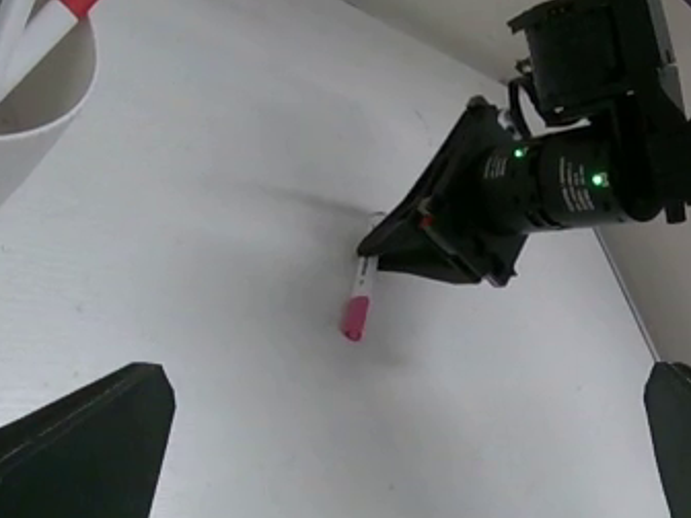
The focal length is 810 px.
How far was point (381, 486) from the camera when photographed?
0.449 m

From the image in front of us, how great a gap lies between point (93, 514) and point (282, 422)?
31.1 cm

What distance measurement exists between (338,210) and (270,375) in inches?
6.32

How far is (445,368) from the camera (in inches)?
21.57

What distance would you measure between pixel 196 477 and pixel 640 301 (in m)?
0.646

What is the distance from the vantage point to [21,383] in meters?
0.349

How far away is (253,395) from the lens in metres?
0.426

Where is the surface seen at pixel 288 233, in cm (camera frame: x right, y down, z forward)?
(-3.4, -1.6, 51.7)

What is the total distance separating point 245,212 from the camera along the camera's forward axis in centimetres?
49.8

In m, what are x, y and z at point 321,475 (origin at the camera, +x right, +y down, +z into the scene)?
(-0.012, 0.115, 0.425)

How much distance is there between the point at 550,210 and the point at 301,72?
266 millimetres

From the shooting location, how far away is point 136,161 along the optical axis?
463 millimetres

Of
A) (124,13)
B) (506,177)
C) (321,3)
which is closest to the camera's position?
(506,177)

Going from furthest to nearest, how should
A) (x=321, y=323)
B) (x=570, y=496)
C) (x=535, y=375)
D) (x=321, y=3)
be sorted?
1. (x=321, y=3)
2. (x=535, y=375)
3. (x=570, y=496)
4. (x=321, y=323)

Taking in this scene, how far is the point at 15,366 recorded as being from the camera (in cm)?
35.1

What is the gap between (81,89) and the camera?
1.108 ft

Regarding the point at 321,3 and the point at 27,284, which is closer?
the point at 27,284

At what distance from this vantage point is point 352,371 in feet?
1.590

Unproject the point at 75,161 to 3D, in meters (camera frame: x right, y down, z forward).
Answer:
(-0.137, -0.050, 0.433)

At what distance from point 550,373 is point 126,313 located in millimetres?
364

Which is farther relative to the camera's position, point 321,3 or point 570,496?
point 321,3

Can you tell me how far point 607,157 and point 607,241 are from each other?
0.491 m
